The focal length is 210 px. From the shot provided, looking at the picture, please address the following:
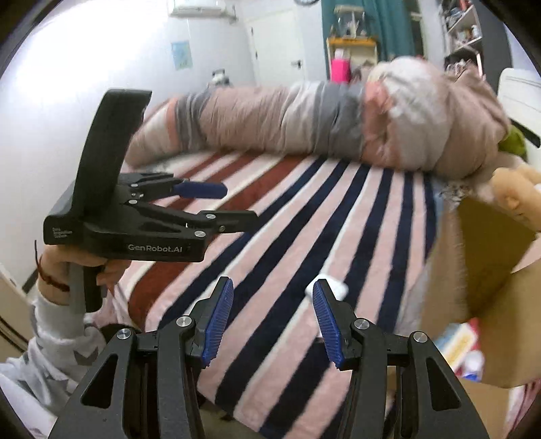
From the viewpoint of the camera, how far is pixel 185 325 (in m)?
0.074

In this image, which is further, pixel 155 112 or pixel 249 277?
pixel 155 112

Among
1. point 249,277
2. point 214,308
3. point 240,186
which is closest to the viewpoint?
point 214,308

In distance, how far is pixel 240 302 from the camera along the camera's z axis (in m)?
0.286

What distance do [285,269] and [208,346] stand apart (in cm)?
25.9

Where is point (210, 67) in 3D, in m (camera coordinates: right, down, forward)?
(-0.827, -2.225, 2.110)

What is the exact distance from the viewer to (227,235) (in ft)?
1.299

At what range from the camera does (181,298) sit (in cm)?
29.7

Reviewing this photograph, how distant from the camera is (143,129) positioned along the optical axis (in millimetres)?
687

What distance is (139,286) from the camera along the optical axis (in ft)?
1.057

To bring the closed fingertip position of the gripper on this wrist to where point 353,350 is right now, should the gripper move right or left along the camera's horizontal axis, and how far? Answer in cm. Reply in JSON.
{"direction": "right", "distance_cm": 3.0}

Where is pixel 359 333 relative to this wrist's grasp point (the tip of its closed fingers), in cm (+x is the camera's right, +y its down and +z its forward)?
(3.4, 0.4, -6.0)

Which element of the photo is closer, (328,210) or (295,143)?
(328,210)

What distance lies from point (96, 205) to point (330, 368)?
0.271 m

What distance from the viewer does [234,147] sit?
0.714m

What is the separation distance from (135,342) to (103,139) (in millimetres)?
103

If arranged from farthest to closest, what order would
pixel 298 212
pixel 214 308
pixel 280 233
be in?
pixel 298 212 → pixel 280 233 → pixel 214 308

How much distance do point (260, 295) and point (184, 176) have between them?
52.0cm

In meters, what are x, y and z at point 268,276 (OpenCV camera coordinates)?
(-0.003, 0.071, 0.316)

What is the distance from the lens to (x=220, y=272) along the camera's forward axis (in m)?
0.330

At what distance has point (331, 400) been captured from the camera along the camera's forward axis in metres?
0.167

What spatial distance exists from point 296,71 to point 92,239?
134.54 inches

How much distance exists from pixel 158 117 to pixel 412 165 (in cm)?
93.0

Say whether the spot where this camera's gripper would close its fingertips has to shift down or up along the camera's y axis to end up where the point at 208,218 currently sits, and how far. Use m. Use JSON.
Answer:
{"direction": "up", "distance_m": 0.045}

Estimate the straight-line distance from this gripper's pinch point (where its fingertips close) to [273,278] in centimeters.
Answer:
18.5

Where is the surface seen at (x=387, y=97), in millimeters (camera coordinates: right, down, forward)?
(314, -357, 406)

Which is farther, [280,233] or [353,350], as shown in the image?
[280,233]
